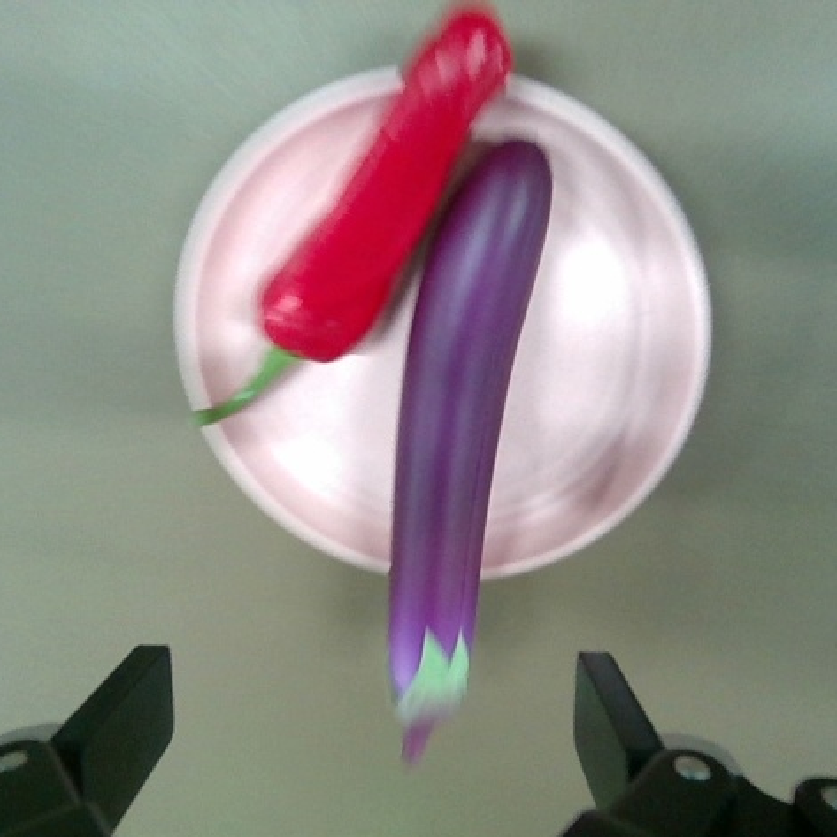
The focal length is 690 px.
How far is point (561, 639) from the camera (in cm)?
33.8
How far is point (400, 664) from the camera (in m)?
0.273
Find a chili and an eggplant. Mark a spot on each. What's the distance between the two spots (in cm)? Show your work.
Chili: pixel (379, 215), depth ≈ 22.2 cm
Eggplant: pixel (457, 427), depth ≈ 24.2 cm
Difference across the image ≈ 7.4 cm
Depth difference = 24.2 - 22.2 = 2.0 cm
Straight-line distance = sqrt(difference across the image^2 + depth difference^2) = sqrt(7.4^2 + 2.0^2) = 7.7 cm
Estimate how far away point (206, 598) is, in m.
0.354
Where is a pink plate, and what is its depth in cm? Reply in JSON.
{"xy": [625, 441], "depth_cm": 27.7}
